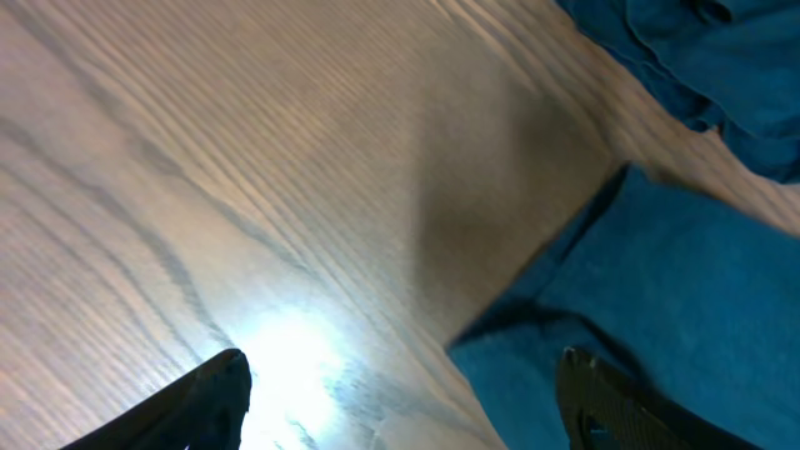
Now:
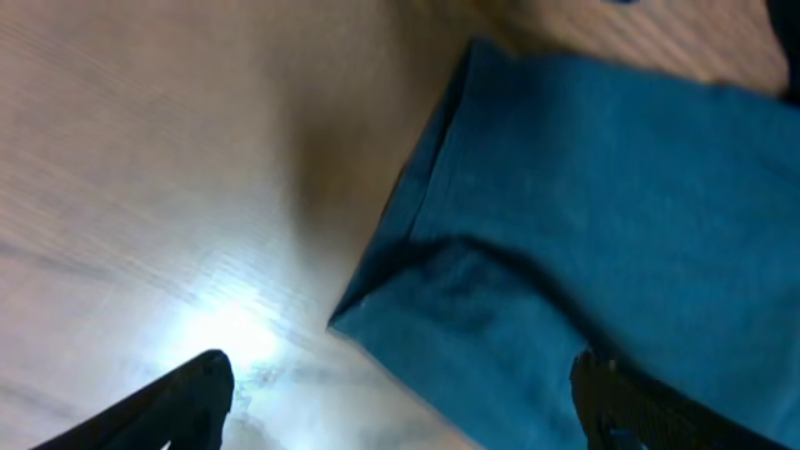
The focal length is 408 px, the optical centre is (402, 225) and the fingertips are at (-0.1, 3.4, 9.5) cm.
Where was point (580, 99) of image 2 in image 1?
[714, 236]
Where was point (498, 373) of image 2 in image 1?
out of view
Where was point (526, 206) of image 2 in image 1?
[642, 310]
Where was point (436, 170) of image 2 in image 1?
[572, 255]
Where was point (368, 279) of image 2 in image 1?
[491, 321]
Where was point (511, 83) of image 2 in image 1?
[655, 207]
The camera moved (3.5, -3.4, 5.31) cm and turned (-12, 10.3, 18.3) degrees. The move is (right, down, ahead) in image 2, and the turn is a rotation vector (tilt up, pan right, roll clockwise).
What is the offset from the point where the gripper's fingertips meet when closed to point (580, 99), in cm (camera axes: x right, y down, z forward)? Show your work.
In image 1: (714, 236)
Lens distortion: small
Without the rotation = (714, 236) rotated by (12, -10.3, -18.3) degrees = (597, 73)
Disparity in y = 73 - 99 = -26 px
Pixels from centre = 73 - 225 = -152 px
Depth = (focal length * move down - pixels from centre * move ahead) / disparity = (408 * (-3.4) - (-152) * 5.31) / (-26) = (-1387.2 - (-807.12)) / (-26) = -580.08 / (-26) = 22.3 cm
Right of the camera ≈ 9.9 cm
Down from the camera ≈ -7.0 cm
From the fingertips = (right, down, depth) - fingertips = (9.9, -7.0, 22.3) - (-0.1, 3.4, 9.5) = (10.0, -10.4, 12.8) cm
Between the fingers? no
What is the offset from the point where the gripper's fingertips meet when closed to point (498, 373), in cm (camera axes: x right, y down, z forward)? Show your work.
In image 1: out of view, so can't triangulate
Depth by eye ≈ 23.0 cm
Right of the camera = (x - centre x) * depth / focal length = (498 - 402) * 23.0 / 408 = 5.4 cm
Down from the camera = (y - centre y) * depth / focal length = (373 - 225) * 23.0 / 408 = 8.3 cm
From the fingertips = (right, down, depth) - fingertips = (5.4, 8.3, 23.0) - (-0.1, 3.4, 9.5) = (5.5, 4.9, 13.5) cm
Between the fingers? no
